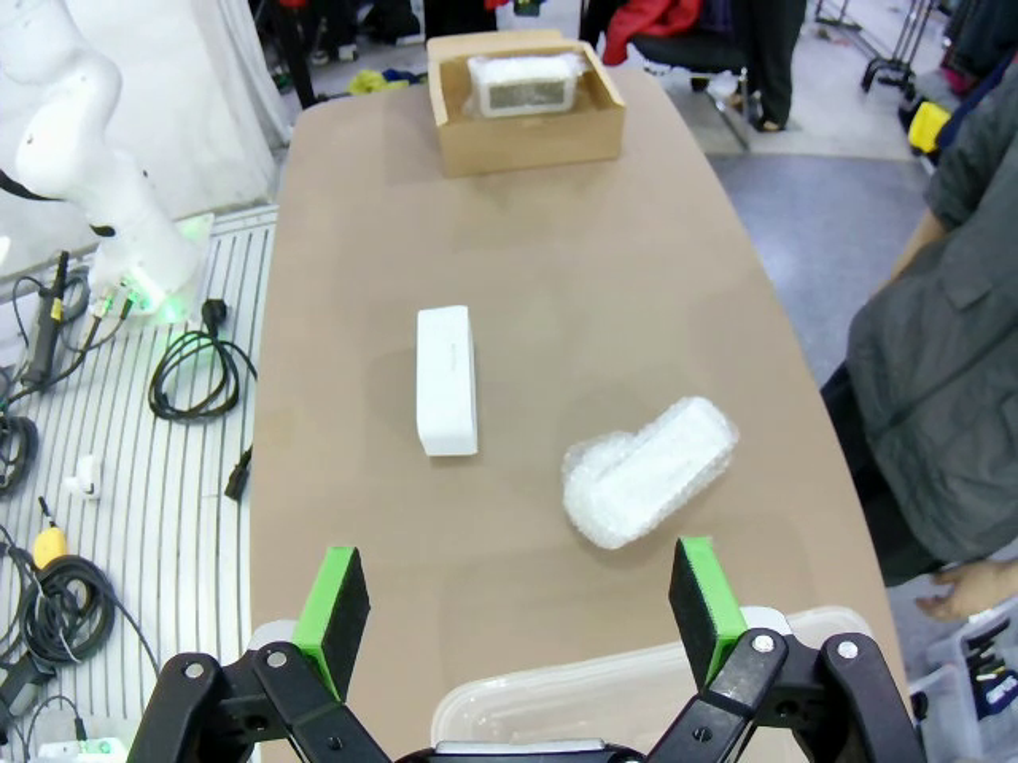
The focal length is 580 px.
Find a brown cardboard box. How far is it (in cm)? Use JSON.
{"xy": [527, 137], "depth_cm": 69.5}
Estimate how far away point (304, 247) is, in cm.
68.7
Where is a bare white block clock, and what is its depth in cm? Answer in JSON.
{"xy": [446, 382], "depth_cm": 50.2}
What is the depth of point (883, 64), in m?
2.376
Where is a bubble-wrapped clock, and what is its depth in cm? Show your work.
Position in the image: (652, 471)
Edge pixels: (632, 433), (672, 512)
Apparent size = sqrt((672 - 632)^2 + (512 - 433)^2) = 89 px
Real size ≈ 7.2 cm
Depth = focal length * real size / apparent size = 580 * 7.2 / 89 = 46.9 cm
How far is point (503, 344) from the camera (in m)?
0.606
